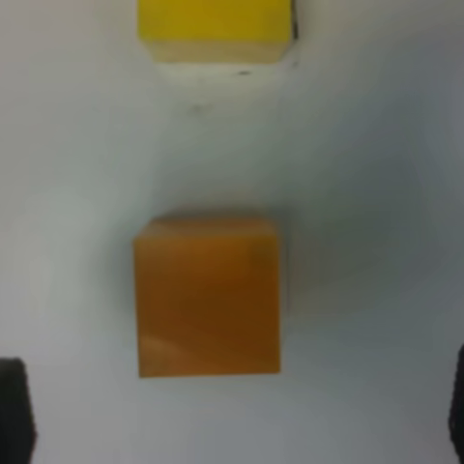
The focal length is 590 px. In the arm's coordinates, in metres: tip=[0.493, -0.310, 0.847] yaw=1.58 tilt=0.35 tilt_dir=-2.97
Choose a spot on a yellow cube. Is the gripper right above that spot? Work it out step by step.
Yellow cube: pixel (181, 31)
Going straight down, the gripper lands at: (229, 328)
Gap right in the picture ≈ -0.014 m
Gap up in the picture ≈ 0.082 m
Picture right, in the arm's axes = (cos(yaw), sin(yaw)) = (cos(1.58), sin(1.58)) = (-0.009, 1.000)
Picture up, in the arm's axes = (-sin(yaw), cos(yaw)) = (-1.000, -0.009)
Move = gap right * picture right + gap up * picture up = -0.014 * (-0.009, 1.000) + 0.082 * (-1.000, -0.009) = (-0.082, -0.015) m
Target = tip + move = (0.493, -0.310) + (-0.082, -0.015) = (0.411, -0.325) m
Distance to move = sqrt((-0.082)^2 + (-0.015)^2) = 0.083 m
Lined up (within 0.02 m)? 0.083 >= 0.02, so no
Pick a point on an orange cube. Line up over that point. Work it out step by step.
Orange cube: pixel (207, 273)
Going straight down, the gripper lands at: (229, 328)
Gap right in the picture ≈ -0.007 m
Gap up in the picture ≈ 0.016 m
Picture right, in the arm's axes = (cos(yaw), sin(yaw)) = (cos(1.58), sin(1.58)) = (-0.009, 1.000)
Picture up, in the arm's axes = (-sin(yaw), cos(yaw)) = (-1.000, -0.009)
Move = gap right * picture right + gap up * picture up = -0.007 * (-0.009, 1.000) + 0.016 * (-1.000, -0.009) = (-0.016, -0.007) m
Target = tip + move = (0.493, -0.310) + (-0.016, -0.007) = (0.477, -0.317) m
Distance to move = sqrt((-0.016)^2 + (-0.007)^2) = 0.017 m
Lined up already (within 0.02 m)? 0.017 < 0.02, so yes
